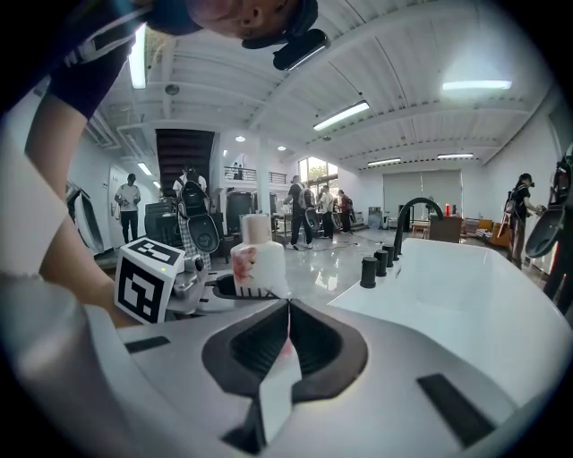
Operator: depth of the spot at (378, 226)
[centimeters]
Robot: It's 525 centimeters away.
Operator: Work out how far the spot at (187, 152) is from the spot at (293, 274). [centimeters]
Robot: ~360 centimeters
Operator: Calculate the distance from the black faucet at pixel (399, 230) to the spot at (176, 167). [centimeters]
Robot: Somewhere around 430 centimeters.
